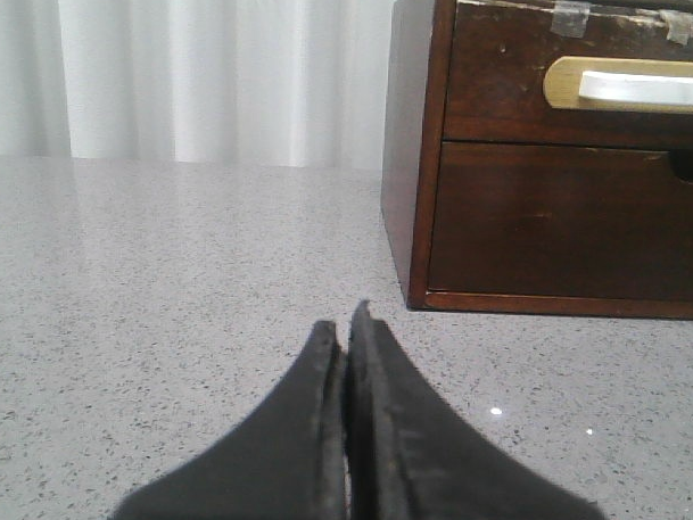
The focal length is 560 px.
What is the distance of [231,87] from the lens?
74.1cm

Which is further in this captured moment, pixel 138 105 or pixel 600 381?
pixel 138 105

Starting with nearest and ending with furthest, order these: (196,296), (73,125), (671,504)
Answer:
1. (671,504)
2. (196,296)
3. (73,125)

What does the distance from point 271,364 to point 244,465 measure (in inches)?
10.05

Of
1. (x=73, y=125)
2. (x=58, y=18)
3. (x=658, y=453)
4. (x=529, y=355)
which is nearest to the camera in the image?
(x=658, y=453)

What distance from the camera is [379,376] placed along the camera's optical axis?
87mm

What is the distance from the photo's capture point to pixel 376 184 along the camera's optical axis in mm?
713

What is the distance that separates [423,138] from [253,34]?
18.44 inches

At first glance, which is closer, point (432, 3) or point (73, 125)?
point (432, 3)

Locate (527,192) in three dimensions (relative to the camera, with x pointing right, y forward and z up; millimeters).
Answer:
(113, 346, 42)

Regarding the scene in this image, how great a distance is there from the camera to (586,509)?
5.3 centimetres

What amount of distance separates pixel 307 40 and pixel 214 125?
0.171 meters

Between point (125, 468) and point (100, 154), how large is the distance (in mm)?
637

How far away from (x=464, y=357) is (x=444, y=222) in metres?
0.085

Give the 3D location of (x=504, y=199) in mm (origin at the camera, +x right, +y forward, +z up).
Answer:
(99, 348, 38)

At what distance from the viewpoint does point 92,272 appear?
42.2cm

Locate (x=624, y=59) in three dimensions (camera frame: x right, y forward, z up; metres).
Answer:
(0.159, 0.316, 0.115)

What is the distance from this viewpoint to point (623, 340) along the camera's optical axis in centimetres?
35.1

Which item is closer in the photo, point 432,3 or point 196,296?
point 432,3

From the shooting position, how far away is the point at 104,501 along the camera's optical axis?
222 mm

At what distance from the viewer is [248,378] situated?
30.0 centimetres

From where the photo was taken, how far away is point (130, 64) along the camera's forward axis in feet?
2.383

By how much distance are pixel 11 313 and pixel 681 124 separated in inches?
16.80
